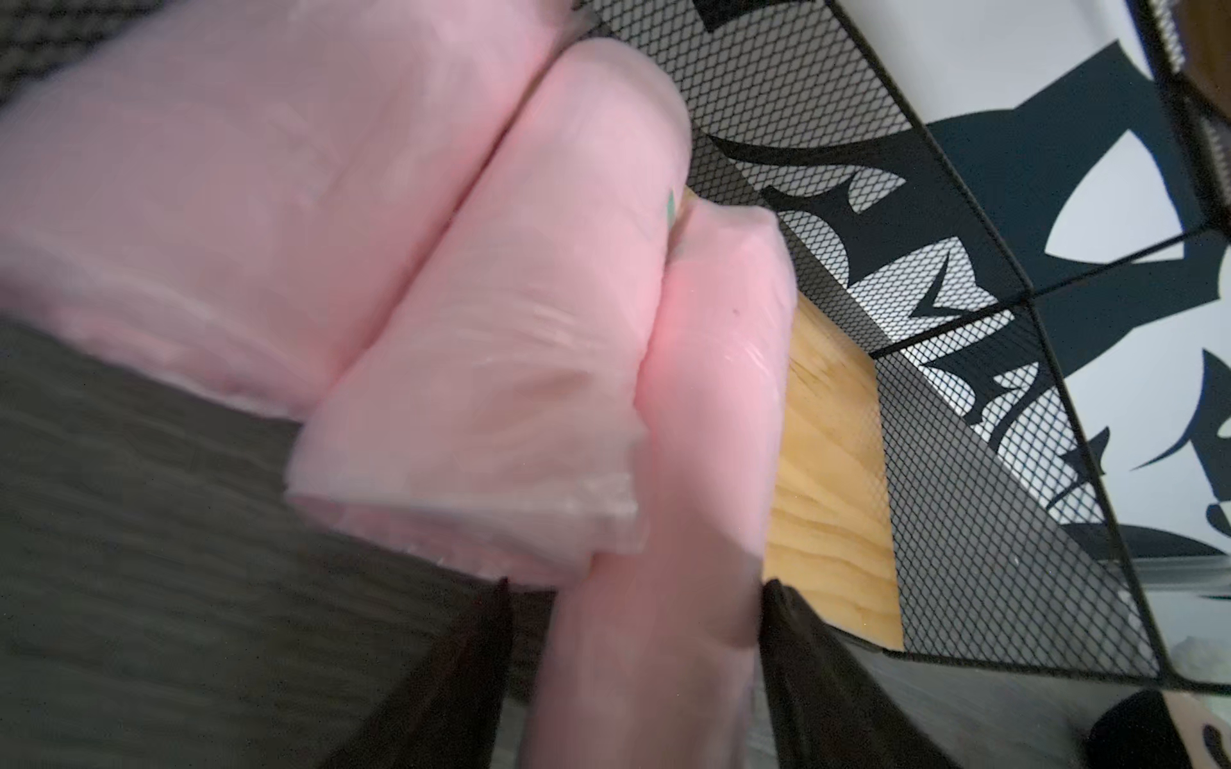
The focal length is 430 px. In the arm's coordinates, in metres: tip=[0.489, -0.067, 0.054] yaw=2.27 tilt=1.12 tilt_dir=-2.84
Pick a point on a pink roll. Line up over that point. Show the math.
Pink roll: at (463, 455)
Going straight down, the gripper lands at: (627, 612)
Gap right in the picture ≈ -0.049 m
Gap up in the picture ≈ 0.016 m
Picture right, in the arm's axes = (cos(yaw), sin(yaw)) = (cos(2.27), sin(2.27)) = (-0.644, 0.765)
Picture up, in the arm's axes = (-sin(yaw), cos(yaw)) = (-0.765, -0.644)
Move = gap right × picture right + gap up × picture up = -0.049 × (-0.644, 0.765) + 0.016 × (-0.765, -0.644) = (0.019, -0.048) m
Target = tip + move = (0.489, -0.067) + (0.019, -0.048) = (0.508, -0.115) m
Length of the move = √(0.019² + (-0.048)²) = 0.052 m
Lined up before moving (within 0.02 m)? 0.052 ≥ 0.02, so no
